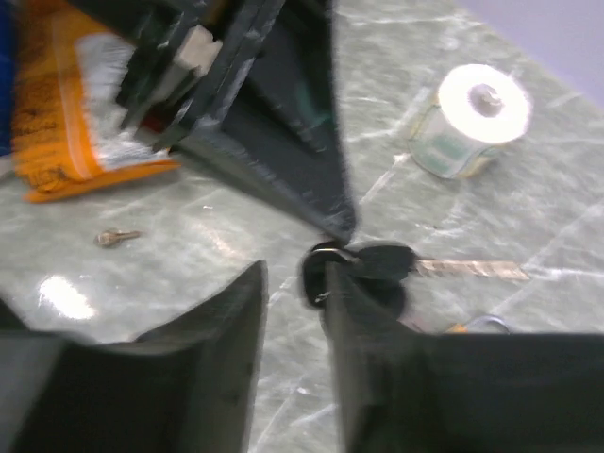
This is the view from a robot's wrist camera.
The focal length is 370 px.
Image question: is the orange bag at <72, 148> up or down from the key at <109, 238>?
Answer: up
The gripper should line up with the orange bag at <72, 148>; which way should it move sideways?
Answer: left
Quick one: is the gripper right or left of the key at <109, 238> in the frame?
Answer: right
